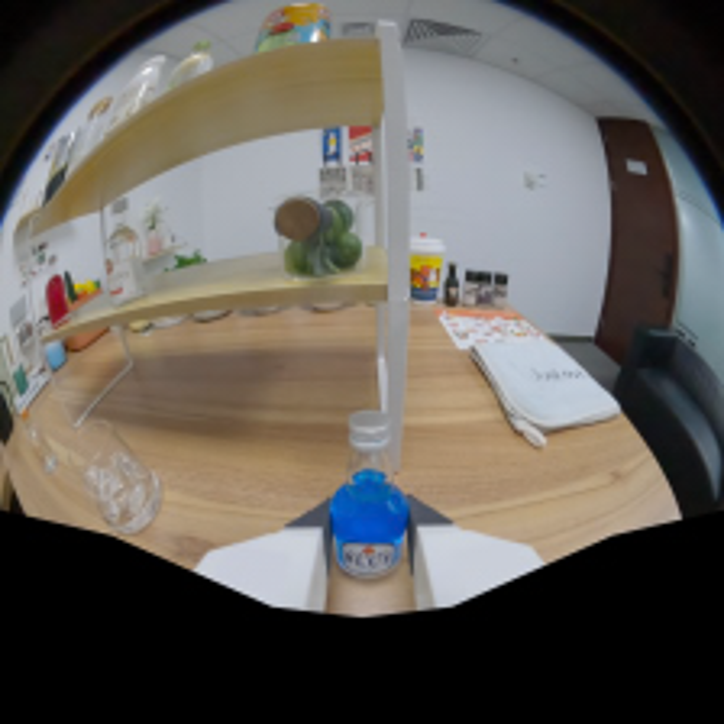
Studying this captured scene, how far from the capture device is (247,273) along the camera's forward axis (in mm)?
209

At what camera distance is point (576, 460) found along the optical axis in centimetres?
21.3

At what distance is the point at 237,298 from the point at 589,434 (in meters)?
0.371

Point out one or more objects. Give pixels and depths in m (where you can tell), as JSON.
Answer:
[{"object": "white shelf post", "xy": [389, 227], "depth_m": 0.132}, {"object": "two-tier shelf", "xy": [211, 282]}, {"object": "folded cloth", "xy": [544, 386], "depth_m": 0.298}, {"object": "glass", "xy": [111, 483]}, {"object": "blue bottle", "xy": [370, 521], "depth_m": 0.097}]

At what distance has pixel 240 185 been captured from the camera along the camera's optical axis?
1.593 metres

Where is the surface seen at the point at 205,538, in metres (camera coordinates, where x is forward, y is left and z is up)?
(0.164, 0.124, -0.137)

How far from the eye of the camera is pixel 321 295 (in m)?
0.156

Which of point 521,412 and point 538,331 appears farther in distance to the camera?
point 538,331

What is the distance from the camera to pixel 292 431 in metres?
0.279

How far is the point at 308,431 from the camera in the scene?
279mm

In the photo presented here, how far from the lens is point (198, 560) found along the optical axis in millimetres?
144

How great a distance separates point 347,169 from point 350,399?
1840 millimetres

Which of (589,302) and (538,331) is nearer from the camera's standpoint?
(538,331)

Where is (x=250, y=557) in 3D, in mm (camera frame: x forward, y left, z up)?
(69, 36, -62)

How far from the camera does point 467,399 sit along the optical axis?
31.9cm

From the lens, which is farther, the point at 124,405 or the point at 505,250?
the point at 505,250

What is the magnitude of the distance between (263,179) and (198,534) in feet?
6.874

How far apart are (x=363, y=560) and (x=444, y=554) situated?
45 mm
